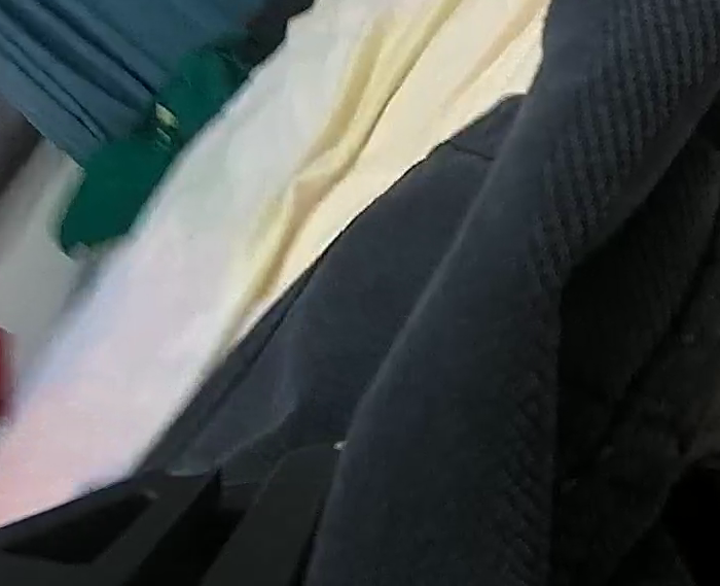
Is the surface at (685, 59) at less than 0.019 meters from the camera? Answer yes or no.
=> no
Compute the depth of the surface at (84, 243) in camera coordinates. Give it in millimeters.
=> 1595 millimeters
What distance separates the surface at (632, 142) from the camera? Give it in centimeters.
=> 4.7 centimeters
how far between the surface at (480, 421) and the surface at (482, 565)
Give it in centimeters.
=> 1.0 centimeters
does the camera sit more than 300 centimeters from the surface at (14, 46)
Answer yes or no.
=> no
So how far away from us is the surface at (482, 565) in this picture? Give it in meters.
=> 0.048 meters
